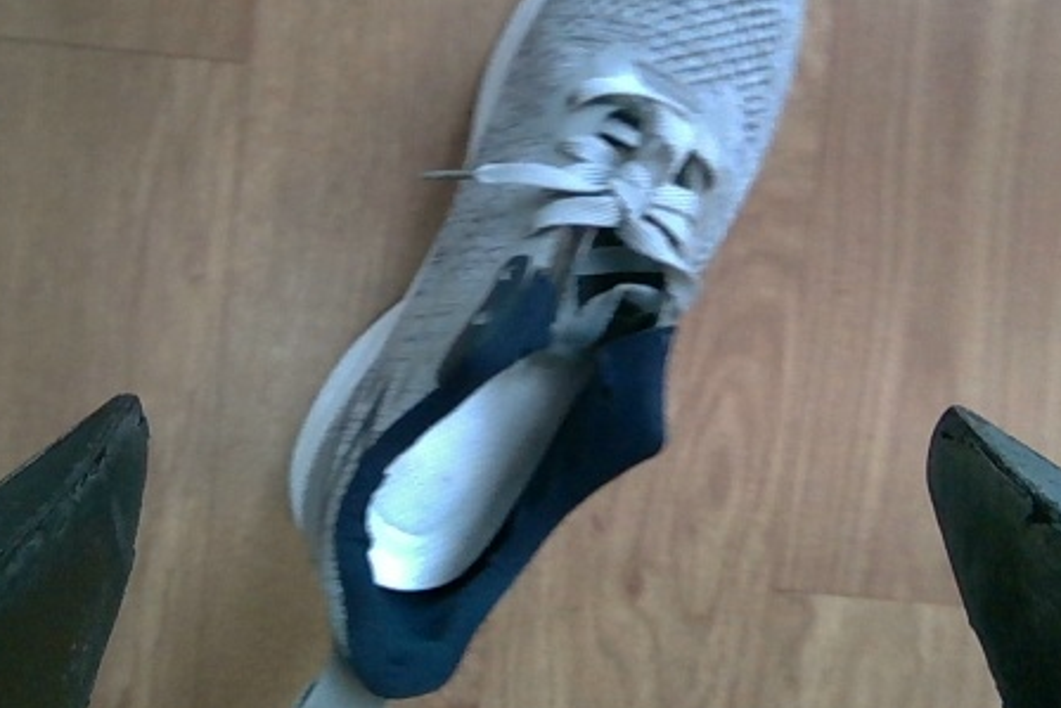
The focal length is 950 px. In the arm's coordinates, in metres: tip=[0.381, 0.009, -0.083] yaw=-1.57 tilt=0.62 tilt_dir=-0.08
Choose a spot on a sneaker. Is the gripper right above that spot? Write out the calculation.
Sneaker: at (569, 256)
Going straight down, the gripper lands at: (462, 361)
Error right in the image: about 0.028 m
Error up in the image: about 0.026 m
Image right, in the arm's axes = (cos(yaw), sin(yaw)) = (cos(-1.57), sin(-1.57)) = (0.001, -1.000)
Image up, in the arm's axes = (-sin(yaw), cos(yaw)) = (1.000, 0.001)
Move = error right * image right + error up * image up = 0.028 * (0.001, -1.000) + 0.026 * (1.000, 0.001) = (0.026, -0.028) m
Goal = tip + move = (0.381, 0.009) + (0.026, -0.028) = (0.407, -0.019) m
Distance to move = sqrt(0.026^2 + (-0.028)^2) = 0.038 m
Lined up (within 0.02 m)? 0.038 >= 0.02, so no
